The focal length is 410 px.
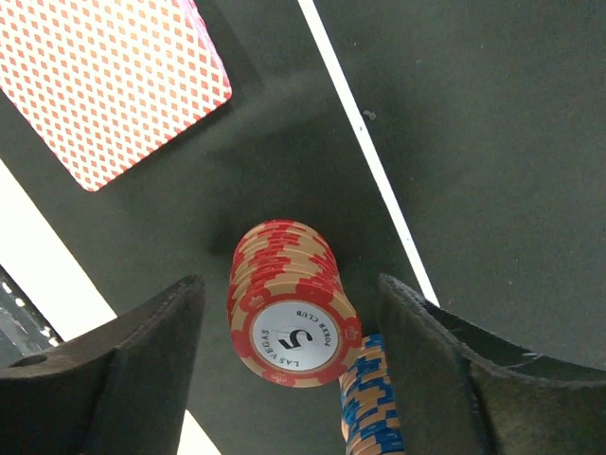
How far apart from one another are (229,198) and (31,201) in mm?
83

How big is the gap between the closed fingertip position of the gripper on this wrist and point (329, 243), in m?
0.03

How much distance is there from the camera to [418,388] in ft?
0.33

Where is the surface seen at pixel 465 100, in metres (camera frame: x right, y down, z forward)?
(0.052, -0.040, 0.133)

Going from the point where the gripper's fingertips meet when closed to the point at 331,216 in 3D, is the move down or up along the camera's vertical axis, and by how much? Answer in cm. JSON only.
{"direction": "up", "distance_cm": 3.2}

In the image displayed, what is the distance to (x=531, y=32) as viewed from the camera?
0.406 feet

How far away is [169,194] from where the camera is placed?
15.6 cm

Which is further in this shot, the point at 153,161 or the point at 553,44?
the point at 153,161

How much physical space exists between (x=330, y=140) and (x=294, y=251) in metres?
0.04

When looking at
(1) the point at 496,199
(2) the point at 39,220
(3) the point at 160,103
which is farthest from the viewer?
(2) the point at 39,220

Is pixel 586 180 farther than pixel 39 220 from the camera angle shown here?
No

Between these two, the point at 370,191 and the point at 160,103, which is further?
the point at 370,191

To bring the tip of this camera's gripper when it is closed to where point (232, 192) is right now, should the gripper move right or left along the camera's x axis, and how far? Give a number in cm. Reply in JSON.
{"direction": "left", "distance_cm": 2.1}

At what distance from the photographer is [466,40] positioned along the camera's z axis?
4.96 inches

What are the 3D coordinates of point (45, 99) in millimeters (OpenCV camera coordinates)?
(-80, -40, 126)

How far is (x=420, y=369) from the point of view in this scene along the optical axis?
9.8cm

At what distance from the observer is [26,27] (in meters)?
0.12

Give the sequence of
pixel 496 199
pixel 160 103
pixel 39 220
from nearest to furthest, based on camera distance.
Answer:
pixel 160 103
pixel 496 199
pixel 39 220

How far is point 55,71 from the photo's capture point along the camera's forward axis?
0.12 meters

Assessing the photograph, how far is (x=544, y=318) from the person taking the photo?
0.533 feet

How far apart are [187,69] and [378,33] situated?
5.9 centimetres

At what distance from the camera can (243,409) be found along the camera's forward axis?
19.9 cm

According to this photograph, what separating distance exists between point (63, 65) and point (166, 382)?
0.318 ft

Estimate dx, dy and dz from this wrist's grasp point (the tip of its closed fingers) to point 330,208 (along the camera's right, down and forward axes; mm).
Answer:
(16, -35, 4)

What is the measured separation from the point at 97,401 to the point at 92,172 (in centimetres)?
9.1

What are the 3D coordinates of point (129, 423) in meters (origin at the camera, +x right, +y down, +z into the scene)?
(-0.035, 0.039, 0.080)

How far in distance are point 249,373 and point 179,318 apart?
0.09m
